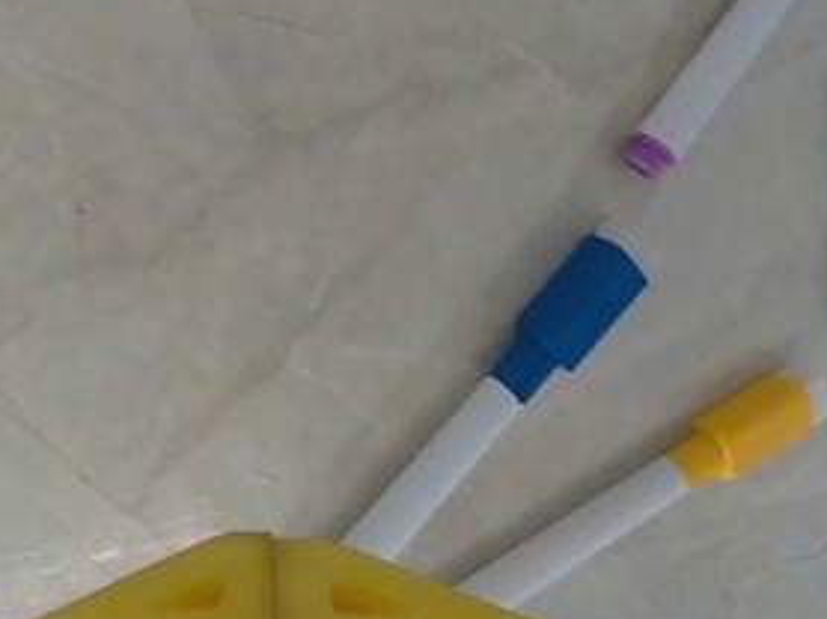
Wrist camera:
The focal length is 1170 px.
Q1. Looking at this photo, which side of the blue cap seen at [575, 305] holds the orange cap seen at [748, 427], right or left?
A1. right

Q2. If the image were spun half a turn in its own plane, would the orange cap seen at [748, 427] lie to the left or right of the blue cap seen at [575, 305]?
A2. left

